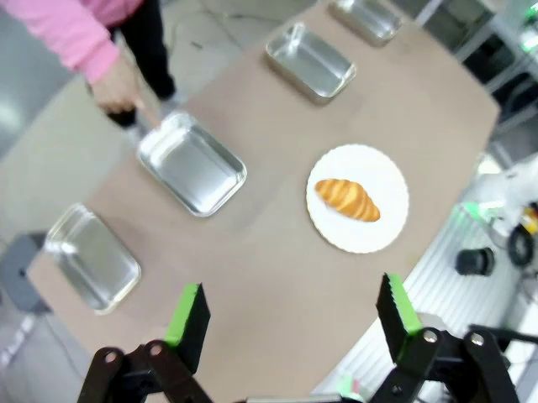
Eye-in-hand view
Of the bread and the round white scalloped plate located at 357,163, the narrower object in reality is the bread.
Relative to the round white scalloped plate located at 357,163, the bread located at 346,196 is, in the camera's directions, 0.038 m left, 0.071 m down and 0.050 m back.
